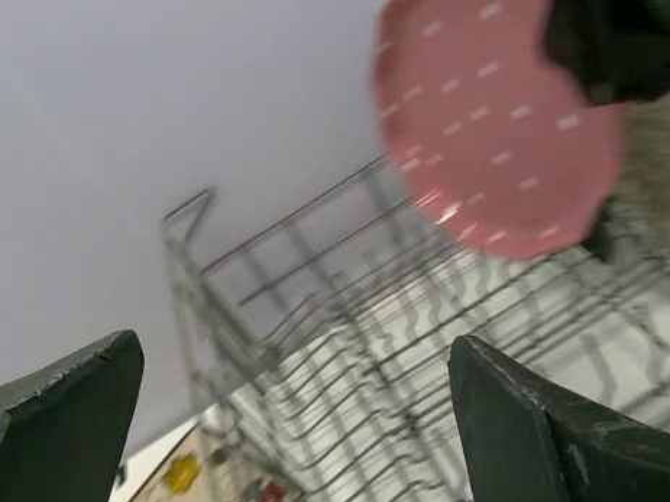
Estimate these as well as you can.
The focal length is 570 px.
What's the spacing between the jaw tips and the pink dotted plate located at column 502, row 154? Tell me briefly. Close to 28.0 cm.
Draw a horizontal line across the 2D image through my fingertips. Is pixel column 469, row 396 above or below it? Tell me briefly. In the 2D image, pixel column 469, row 396 is below the fingertips.
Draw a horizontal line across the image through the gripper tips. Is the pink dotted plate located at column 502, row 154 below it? No.
